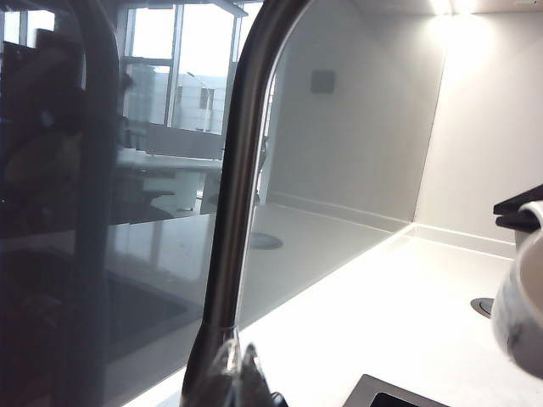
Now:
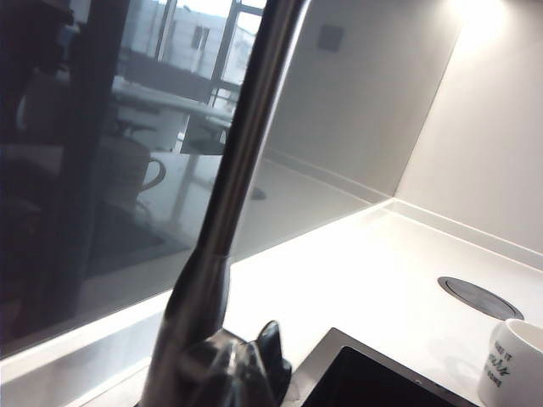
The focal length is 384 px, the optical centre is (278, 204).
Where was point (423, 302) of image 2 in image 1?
[459, 329]
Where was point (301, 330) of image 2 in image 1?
[332, 381]
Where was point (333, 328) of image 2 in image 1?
[364, 375]
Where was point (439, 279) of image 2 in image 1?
[472, 302]
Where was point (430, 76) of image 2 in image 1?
[424, 101]
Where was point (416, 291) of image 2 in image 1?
[449, 318]
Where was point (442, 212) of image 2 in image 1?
[465, 229]
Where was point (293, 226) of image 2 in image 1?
[310, 273]
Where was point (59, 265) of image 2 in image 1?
[80, 358]
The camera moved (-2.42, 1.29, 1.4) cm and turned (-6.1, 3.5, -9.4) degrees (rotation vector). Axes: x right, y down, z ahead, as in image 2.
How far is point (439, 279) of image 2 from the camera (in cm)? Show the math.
Same point in image 1: (472, 302)
Lens distortion: small
Corrected for the turn = (472, 302) rotated by (6.1, -3.5, 9.4) degrees = (425, 284)
Parallax in x = 425 − 439 = -14 px
Pixels from centre = 425 − 278 = 147 px
Depth = (focal length × move right − pixels from centre × move ahead) ÷ parallax = (384 × (-2.42) − 147 × 1.4) ÷ (-14) = (-929.28 − 205.8) ÷ (-14) = -1135.08 ÷ (-14) = 81.1 cm
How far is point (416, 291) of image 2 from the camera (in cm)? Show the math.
Same point in image 1: (449, 318)
Lens distortion: small
Corrected for the turn = (449, 318) rotated by (6.1, -3.5, 9.4) degrees = (401, 296)
Parallax in x = 401 − 416 = -15 px
Pixels from centre = 401 − 278 = 123 px
Depth = (focal length × move right − pixels from centre × move ahead) ÷ parallax = (384 × (-2.42) − 123 × 1.4) ÷ (-15) = (-929.28 − 172.2) ÷ (-15) = -1101.48 ÷ (-15) = 73.4 cm
